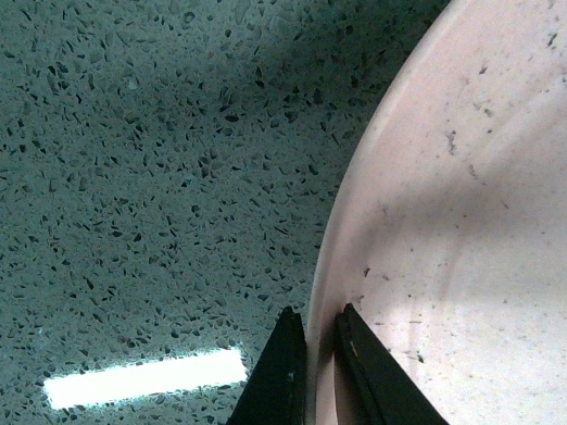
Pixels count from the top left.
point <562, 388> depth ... 0.114 m
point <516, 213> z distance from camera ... 0.107 m
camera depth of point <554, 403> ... 0.115 m
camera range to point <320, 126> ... 0.109 m
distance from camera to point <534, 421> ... 0.115 m
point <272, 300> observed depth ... 0.118 m
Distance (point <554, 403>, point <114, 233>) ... 0.128 m
